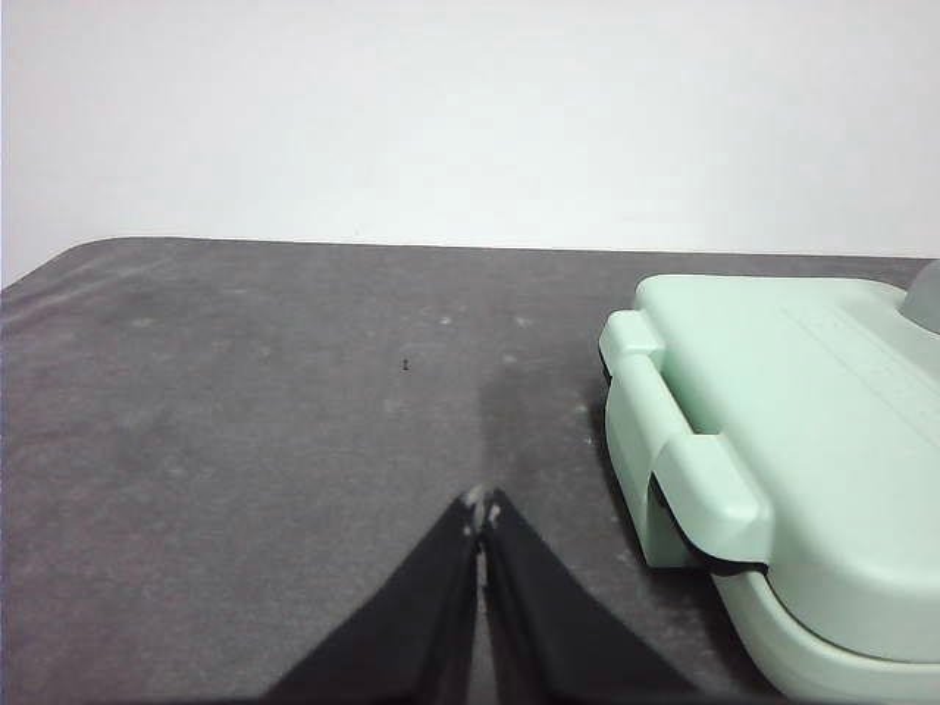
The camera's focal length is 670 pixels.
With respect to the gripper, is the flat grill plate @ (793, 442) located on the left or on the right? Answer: Right.
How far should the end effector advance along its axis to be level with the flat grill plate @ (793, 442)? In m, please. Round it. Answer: 0.11 m.
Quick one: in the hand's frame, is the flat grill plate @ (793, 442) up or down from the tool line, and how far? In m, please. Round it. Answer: 0.05 m down.
